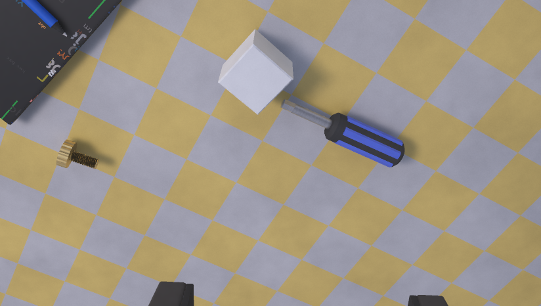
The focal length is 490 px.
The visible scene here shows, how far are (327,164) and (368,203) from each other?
0.192 ft

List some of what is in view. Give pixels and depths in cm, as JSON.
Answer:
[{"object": "screwdriver", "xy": [354, 135], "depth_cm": 39.9}, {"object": "cube", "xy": [256, 72], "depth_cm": 35.8}, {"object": "bolt", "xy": [73, 155], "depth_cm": 42.5}]

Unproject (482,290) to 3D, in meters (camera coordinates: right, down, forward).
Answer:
(0.222, 0.144, 0.517)

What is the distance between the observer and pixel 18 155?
442 mm

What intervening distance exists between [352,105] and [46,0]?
0.250m

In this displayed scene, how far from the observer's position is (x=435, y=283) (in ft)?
1.682

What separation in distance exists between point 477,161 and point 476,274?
0.450 ft

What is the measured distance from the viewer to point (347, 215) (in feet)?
1.544

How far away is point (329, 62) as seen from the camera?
0.395m

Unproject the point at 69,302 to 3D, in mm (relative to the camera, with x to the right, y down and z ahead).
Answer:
(-218, 163, 535)

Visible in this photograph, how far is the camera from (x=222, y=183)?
45.5 cm

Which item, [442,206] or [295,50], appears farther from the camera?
[442,206]

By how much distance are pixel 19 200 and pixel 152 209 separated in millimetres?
127

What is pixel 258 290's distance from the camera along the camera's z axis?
1.712ft

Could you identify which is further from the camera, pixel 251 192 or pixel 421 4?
pixel 251 192

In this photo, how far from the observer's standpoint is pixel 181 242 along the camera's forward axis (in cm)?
49.1

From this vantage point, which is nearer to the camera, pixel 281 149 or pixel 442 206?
pixel 281 149

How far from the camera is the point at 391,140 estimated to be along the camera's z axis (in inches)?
16.13
